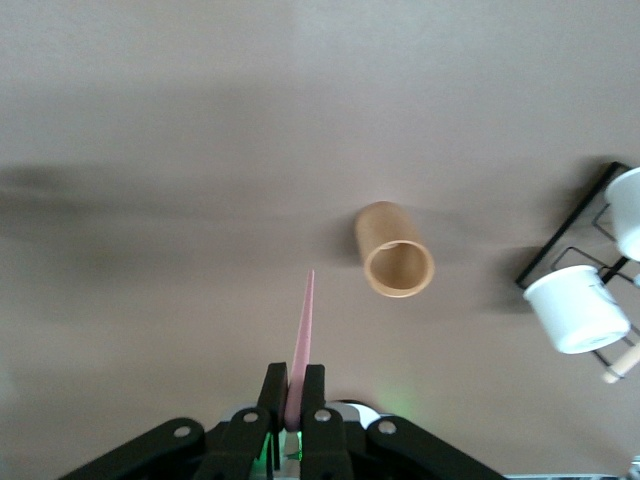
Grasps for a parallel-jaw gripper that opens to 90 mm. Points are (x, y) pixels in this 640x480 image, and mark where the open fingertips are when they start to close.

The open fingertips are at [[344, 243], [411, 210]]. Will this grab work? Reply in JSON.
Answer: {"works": false, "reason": "slips"}

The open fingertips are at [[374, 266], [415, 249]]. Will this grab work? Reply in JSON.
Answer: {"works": false, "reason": "too_narrow"}

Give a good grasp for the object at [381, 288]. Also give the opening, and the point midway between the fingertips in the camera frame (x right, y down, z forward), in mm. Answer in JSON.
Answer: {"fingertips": [[361, 270], [428, 245]], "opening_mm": 90, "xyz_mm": [92, 21, 492]}

